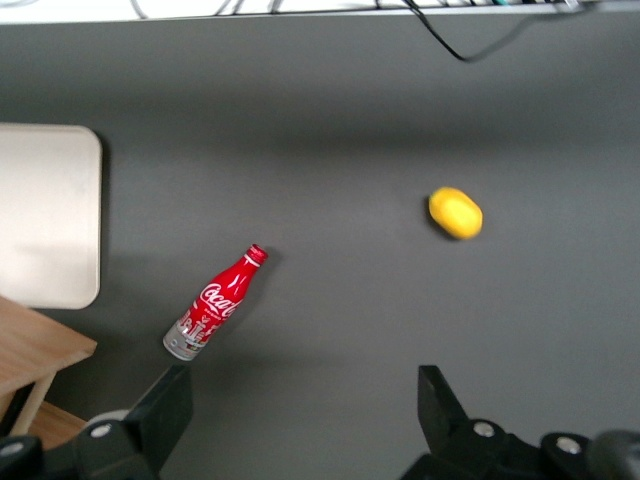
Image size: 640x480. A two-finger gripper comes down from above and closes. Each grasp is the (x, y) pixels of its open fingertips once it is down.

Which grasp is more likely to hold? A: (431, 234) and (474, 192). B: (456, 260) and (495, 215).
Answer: A

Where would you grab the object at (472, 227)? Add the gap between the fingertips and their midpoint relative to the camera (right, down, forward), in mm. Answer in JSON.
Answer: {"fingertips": [[436, 233], [468, 193]], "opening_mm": 73, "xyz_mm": [184, -39, 554]}

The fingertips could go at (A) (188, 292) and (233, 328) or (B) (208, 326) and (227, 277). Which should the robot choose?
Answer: A

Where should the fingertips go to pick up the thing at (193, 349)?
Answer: [[201, 283], [239, 315]]

